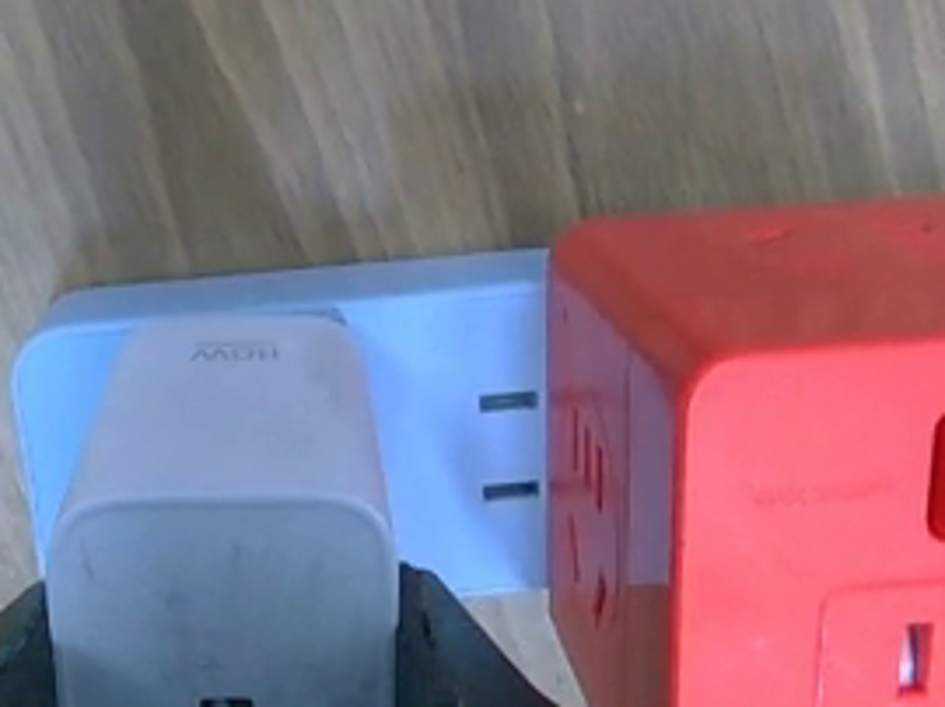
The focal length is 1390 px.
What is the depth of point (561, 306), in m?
0.167
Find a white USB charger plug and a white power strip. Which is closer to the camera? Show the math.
White USB charger plug: at (225, 572), depth ≈ 12.2 cm
White power strip: at (453, 327), depth ≈ 17.9 cm
Depths: 12.2 < 17.9
Answer: white USB charger plug
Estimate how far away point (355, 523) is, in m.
0.121
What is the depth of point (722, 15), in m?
0.194
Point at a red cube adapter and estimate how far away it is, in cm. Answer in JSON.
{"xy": [932, 484], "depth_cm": 12.4}
